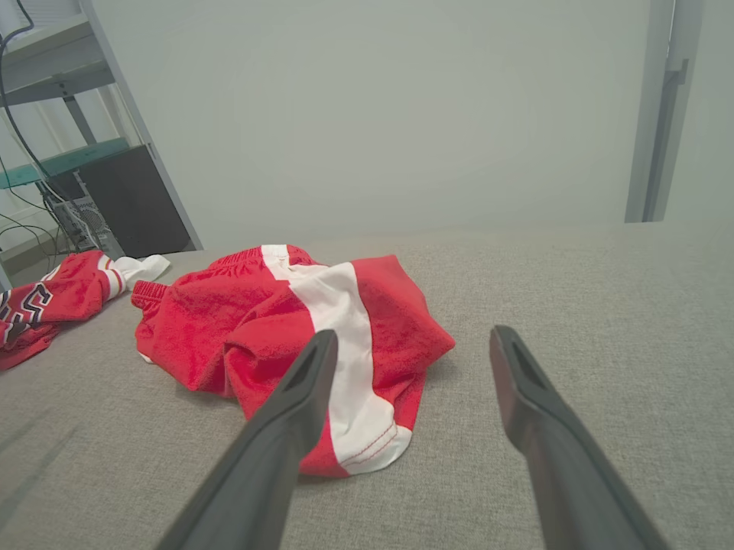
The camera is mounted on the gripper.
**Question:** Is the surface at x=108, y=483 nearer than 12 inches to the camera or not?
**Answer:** yes

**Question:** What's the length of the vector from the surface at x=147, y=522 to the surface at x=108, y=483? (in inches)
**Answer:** 2 inches

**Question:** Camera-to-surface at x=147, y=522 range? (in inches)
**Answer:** 8 inches

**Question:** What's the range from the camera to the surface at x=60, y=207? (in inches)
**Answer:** 54 inches

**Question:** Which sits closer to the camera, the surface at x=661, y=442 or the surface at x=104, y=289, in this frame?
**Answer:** the surface at x=661, y=442

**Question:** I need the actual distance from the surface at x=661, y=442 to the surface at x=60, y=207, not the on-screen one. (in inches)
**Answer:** 67 inches

